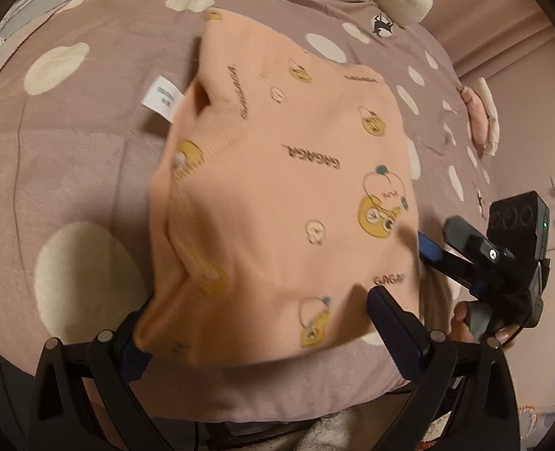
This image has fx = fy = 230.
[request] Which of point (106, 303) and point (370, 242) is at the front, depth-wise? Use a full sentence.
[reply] Of the two, point (106, 303) and point (370, 242), the one nearest the camera is point (106, 303).
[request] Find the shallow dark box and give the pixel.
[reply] I can't tell, because I don't see any shallow dark box.
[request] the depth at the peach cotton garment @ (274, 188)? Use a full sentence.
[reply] The range from the camera to the peach cotton garment @ (274, 188) is 100 millimetres.
